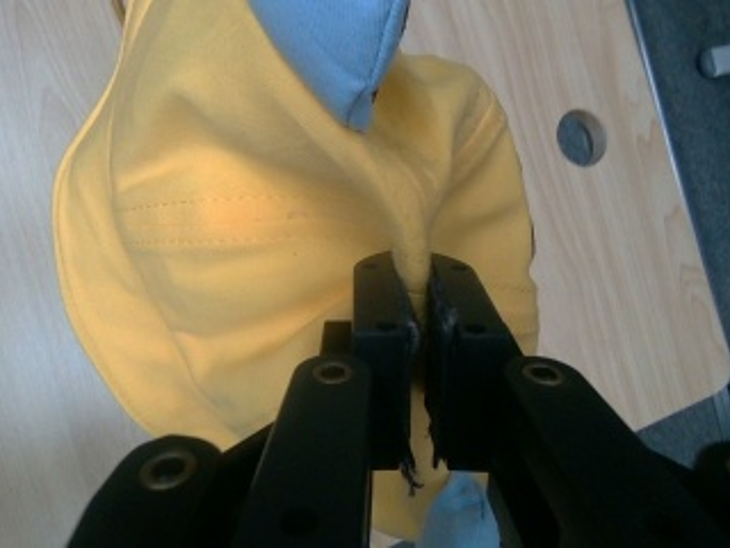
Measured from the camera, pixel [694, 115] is 1.23 m away.
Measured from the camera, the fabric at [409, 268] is 0.11 m away.
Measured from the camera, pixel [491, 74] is 0.41 m away.
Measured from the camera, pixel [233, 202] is 0.13 m away.
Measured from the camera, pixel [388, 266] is 0.11 m away.
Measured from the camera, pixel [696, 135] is 1.23 m away.
